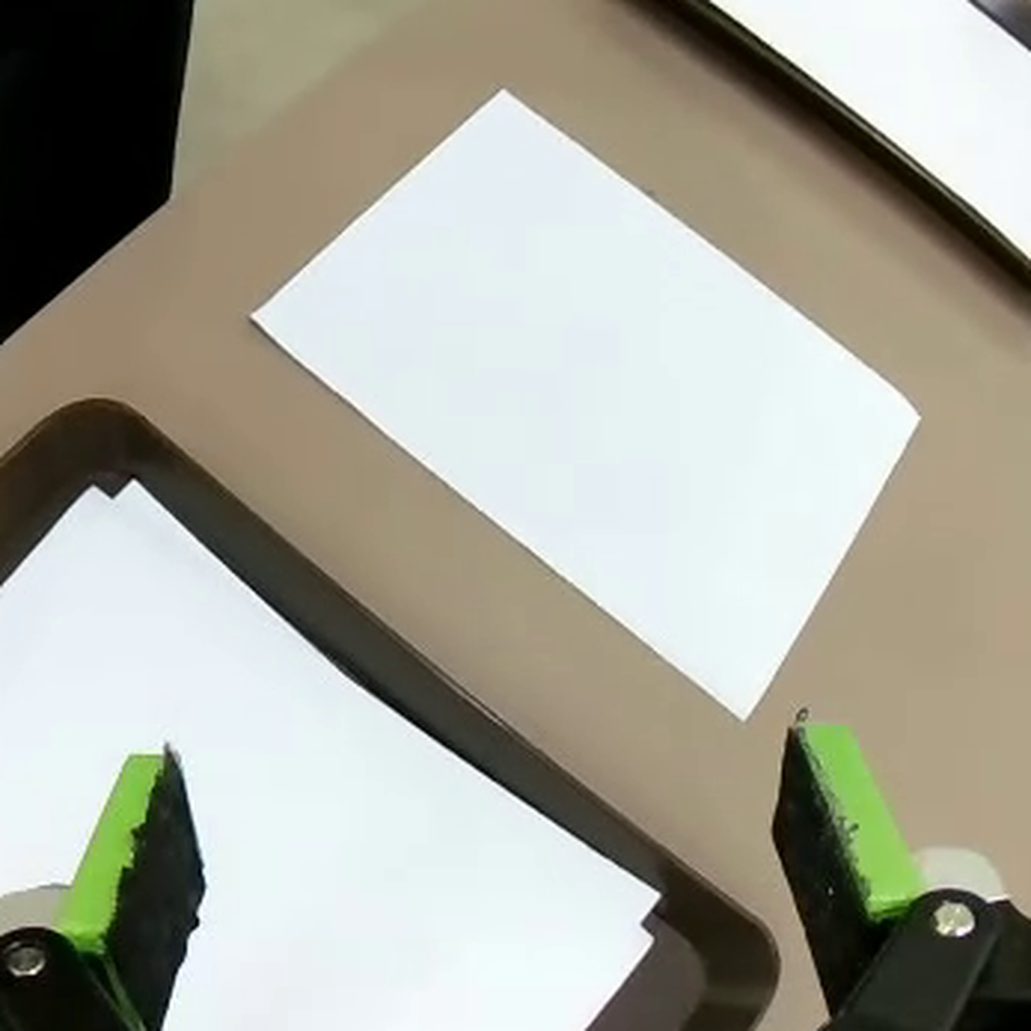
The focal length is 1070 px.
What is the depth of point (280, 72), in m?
1.703
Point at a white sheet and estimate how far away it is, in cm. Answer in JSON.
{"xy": [408, 943], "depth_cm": 39.4}
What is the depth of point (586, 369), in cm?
52.2
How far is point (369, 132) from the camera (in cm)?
55.9
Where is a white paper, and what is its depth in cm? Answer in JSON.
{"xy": [678, 444], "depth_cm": 51.4}
